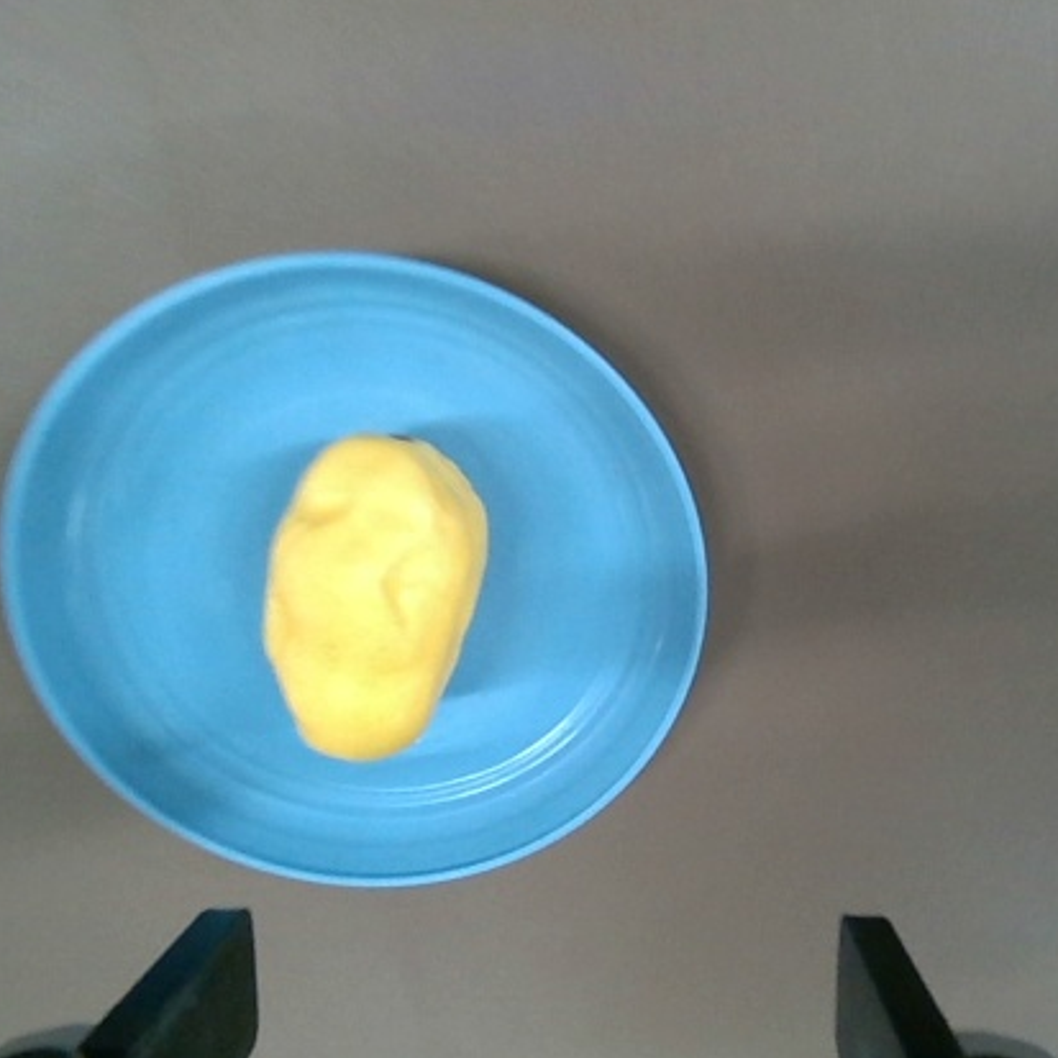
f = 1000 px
I want to know how far the potato at (377,598) is from the plate at (131,421). In millimeters, please. No need to be exact. Return JSON.
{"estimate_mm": 96}
Could you tell me the width of the potato in millimeters? No need to be exact. Return JSON.
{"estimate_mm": 52}
how far away is the plate from the camera in this shot
In millimeters, please. No need to be exact. Return JSON.
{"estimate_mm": 277}
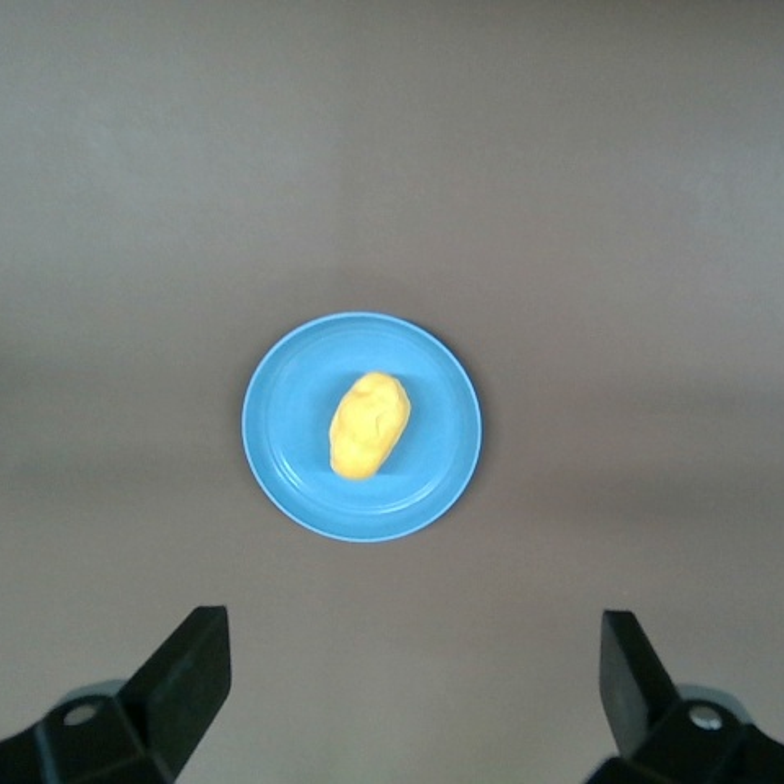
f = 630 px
how far away is the potato from the camera in this shot
In millimeters, please. No need to be exact. Return JSON.
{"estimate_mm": 487}
